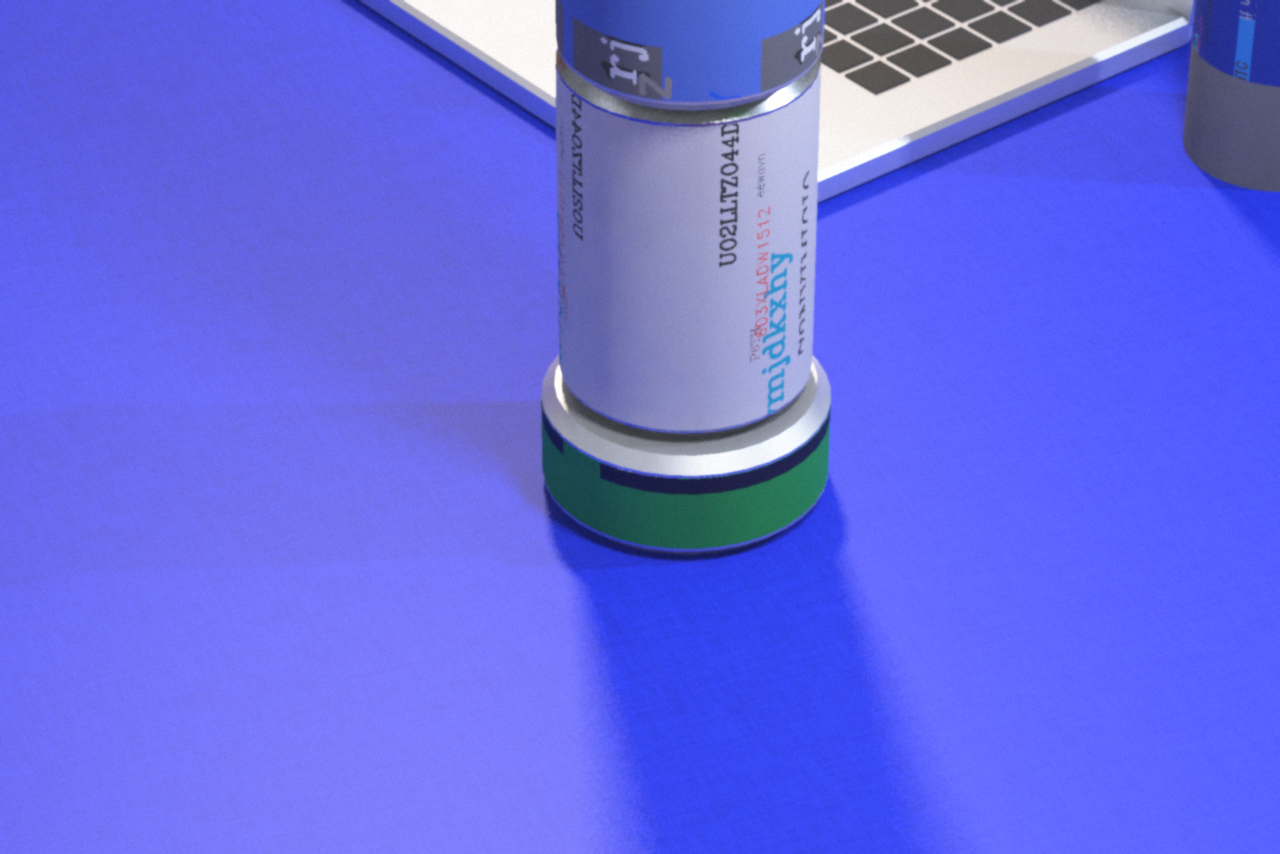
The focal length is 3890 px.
the can seen at [686, 255] distance from the surface at [694, 833]:
162 millimeters
farther from viewpoint the surface at [603, 167] vs the surface at [829, 278]:
The surface at [829, 278]
the can seen at [686, 255] camera depth:
1076 millimeters
the surface at [471, 63] range from camera:
1353 millimeters
distance the surface at [471, 63] to the surface at [603, 167]:
292 millimeters
